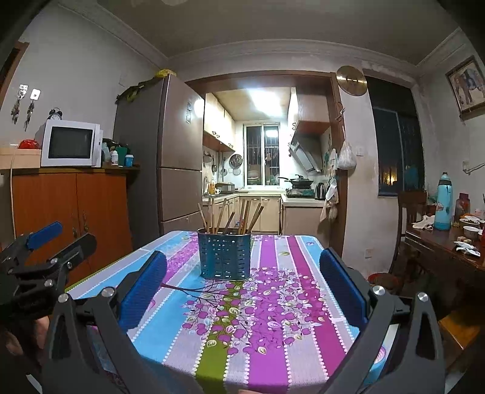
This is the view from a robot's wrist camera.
- the blue perforated utensil holder near 224,255 real width (mm): 142
- straight-line distance the fridge near 160,128 to the stove near 292,193 (mm): 1846
- depth of the fridge near 160,128 (mm): 1069
- depth reading for the stove near 292,193 (mm): 2429
- the blue perforated utensil holder near 224,255 camera distance (mm): 486
